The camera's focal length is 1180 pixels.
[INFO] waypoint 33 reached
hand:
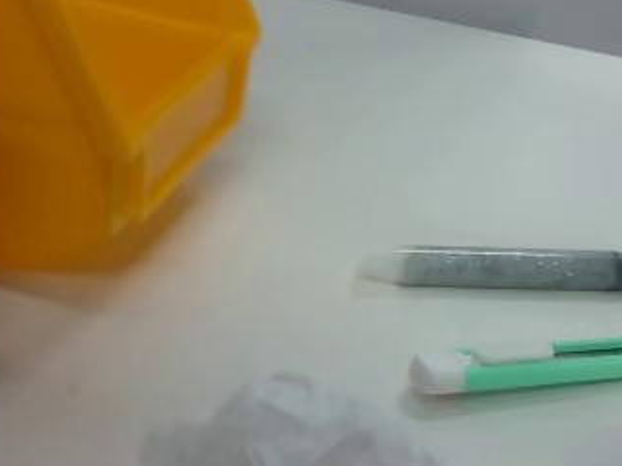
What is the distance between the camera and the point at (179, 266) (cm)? 41.7
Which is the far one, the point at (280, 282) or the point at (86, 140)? point at (280, 282)
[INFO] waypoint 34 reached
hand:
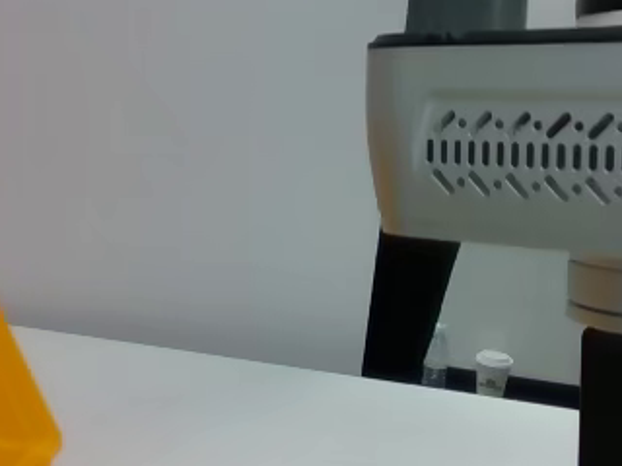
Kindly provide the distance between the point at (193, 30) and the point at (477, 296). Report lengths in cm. 218.4
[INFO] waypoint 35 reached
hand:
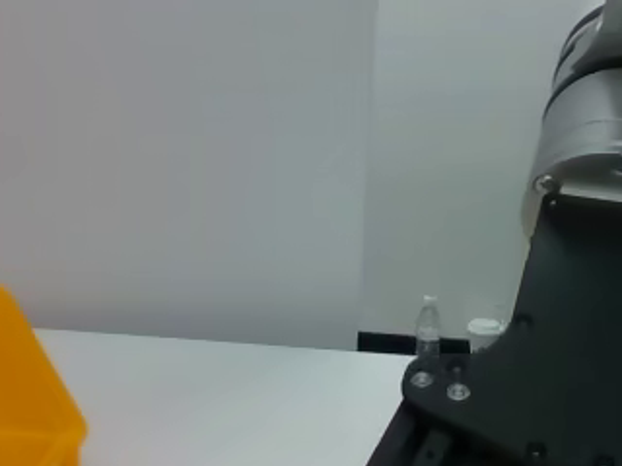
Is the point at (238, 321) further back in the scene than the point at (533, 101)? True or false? false
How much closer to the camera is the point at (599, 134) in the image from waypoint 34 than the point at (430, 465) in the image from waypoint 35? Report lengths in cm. 6.8
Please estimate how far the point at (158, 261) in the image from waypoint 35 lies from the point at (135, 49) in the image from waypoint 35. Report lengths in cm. 14.6
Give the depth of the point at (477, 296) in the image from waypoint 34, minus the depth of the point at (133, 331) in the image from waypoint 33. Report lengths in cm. 248.1
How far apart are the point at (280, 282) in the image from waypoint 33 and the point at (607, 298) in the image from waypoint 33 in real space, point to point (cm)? 12.3
